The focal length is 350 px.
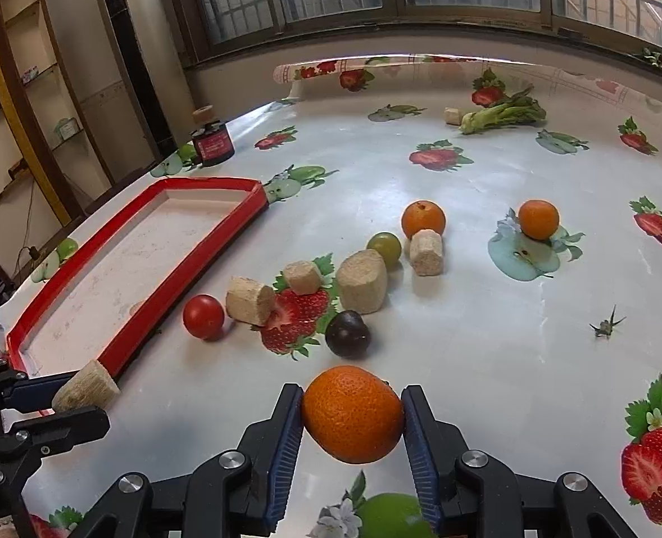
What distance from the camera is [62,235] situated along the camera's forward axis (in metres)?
1.640

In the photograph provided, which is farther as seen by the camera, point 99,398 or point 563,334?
point 563,334

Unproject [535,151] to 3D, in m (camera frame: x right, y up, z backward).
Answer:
(0.255, 0.157, -0.368)

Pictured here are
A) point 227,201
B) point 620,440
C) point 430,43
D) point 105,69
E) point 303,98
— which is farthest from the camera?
point 105,69

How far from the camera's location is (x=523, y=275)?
227 millimetres

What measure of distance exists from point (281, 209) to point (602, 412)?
1.080ft

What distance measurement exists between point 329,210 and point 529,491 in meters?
0.298

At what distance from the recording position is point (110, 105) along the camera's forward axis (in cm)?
175.8

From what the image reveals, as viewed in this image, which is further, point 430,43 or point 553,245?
point 430,43

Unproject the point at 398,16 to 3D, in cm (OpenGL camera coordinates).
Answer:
(26.5, 110.1, -118.2)

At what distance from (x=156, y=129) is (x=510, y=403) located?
219.3 cm

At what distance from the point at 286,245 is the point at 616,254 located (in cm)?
29.4

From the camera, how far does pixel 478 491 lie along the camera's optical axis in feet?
0.206

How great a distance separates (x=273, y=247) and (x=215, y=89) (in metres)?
2.054

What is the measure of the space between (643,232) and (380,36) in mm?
1356

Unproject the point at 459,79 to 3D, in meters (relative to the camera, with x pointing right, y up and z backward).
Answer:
(0.223, 0.347, -0.525)

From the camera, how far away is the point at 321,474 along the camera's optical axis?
0.157 metres

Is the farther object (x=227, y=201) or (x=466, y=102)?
(x=466, y=102)

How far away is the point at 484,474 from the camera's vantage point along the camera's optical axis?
0.065m

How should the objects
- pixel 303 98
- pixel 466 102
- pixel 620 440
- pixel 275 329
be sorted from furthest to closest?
1. pixel 303 98
2. pixel 466 102
3. pixel 275 329
4. pixel 620 440

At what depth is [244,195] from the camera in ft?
1.223

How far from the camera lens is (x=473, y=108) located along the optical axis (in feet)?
1.650

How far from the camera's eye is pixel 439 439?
0.271ft
